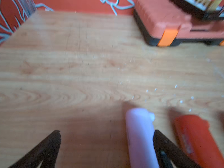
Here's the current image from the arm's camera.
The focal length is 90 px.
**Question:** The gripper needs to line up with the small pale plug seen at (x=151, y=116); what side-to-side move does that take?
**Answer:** Something like 3 inches right.

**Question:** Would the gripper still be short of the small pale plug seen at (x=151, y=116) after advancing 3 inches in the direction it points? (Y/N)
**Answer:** N

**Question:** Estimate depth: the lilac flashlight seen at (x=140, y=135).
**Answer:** I'd say 5 inches.

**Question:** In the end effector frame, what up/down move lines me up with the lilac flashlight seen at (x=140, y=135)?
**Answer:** Shift 1 inch down to line up.

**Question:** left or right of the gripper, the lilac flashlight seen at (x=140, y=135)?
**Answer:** I'd say right.

